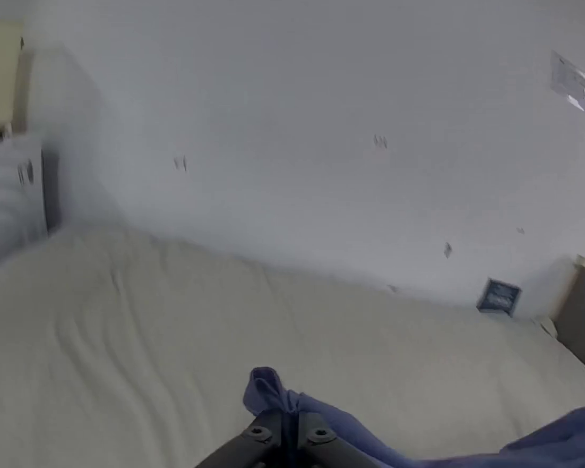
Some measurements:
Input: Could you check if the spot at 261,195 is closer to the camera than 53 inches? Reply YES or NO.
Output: YES.
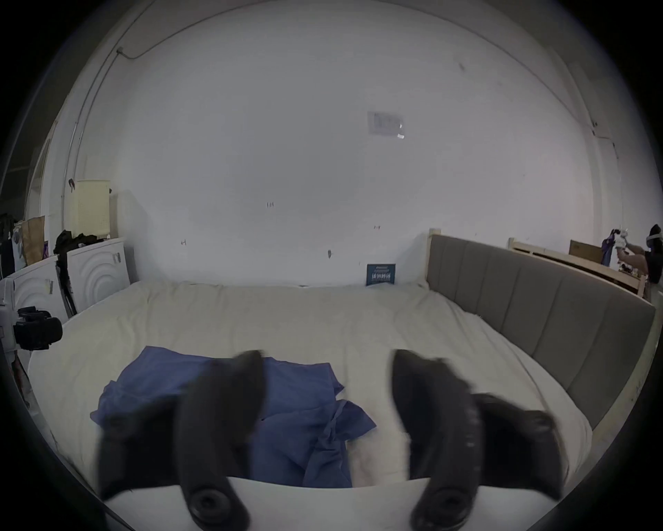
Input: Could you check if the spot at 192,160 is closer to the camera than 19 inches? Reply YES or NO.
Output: NO.
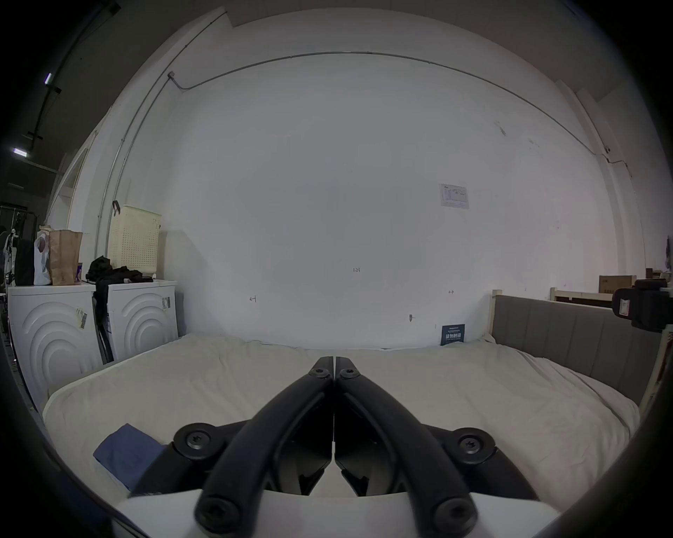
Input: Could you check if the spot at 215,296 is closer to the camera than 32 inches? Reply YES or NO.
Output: NO.
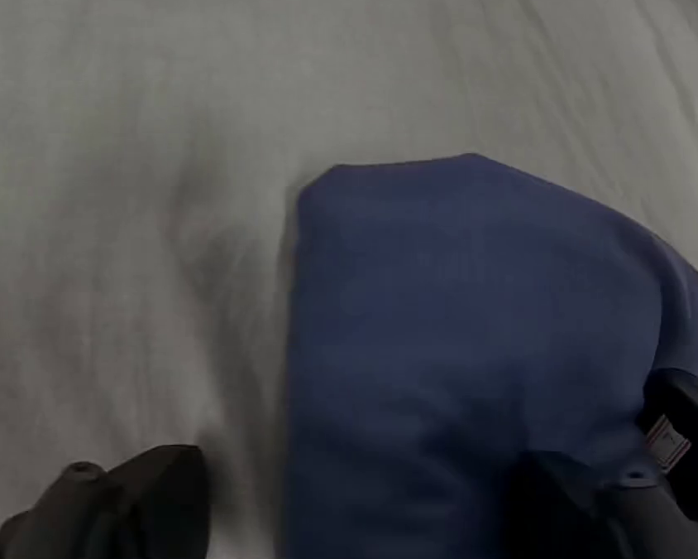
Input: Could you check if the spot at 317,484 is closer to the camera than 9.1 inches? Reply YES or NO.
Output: YES.
